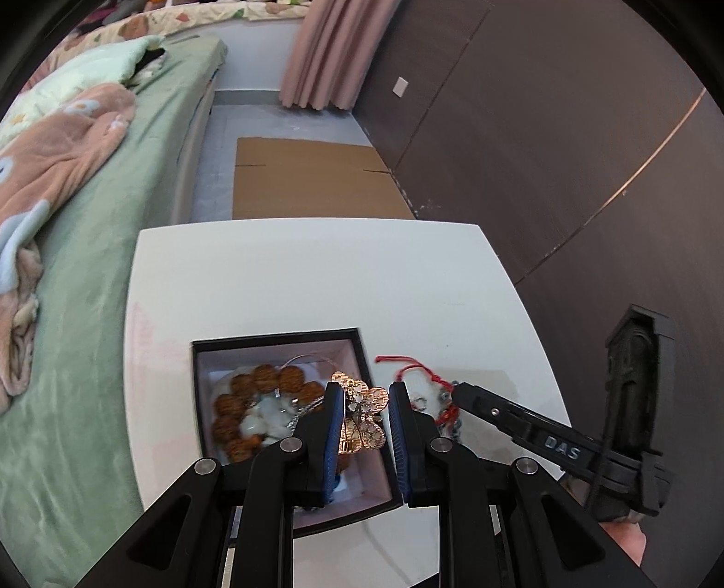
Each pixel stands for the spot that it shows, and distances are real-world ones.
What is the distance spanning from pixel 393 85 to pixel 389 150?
13.83 inches

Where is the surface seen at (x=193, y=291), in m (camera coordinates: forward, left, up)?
(0.206, 0.140, 0.005)

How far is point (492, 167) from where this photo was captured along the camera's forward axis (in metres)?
0.72

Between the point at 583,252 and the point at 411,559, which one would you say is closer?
the point at 411,559

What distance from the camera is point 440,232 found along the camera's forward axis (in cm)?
35.2

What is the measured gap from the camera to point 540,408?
257 mm

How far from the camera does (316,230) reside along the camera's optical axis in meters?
0.28

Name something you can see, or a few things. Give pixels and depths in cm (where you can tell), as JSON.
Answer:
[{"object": "brown bead bracelet", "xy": [269, 381]}, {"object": "gold filigree butterfly ornament", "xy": [369, 414], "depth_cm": 13.2}, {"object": "dark wall", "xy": [570, 135], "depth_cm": 47.2}, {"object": "black jewelry box", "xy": [209, 347], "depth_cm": 14.0}]

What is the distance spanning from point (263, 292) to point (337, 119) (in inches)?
60.01

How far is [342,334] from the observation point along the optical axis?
0.566 ft

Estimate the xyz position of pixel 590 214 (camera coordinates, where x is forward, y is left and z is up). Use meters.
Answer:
(0.475, -0.515, 0.194)

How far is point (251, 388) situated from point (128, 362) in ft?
0.35

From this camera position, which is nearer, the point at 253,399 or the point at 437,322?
the point at 253,399

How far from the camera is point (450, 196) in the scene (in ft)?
2.94

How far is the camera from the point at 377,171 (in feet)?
3.88

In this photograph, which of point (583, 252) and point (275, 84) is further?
point (275, 84)

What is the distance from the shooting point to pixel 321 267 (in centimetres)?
26.3

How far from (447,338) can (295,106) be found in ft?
5.38
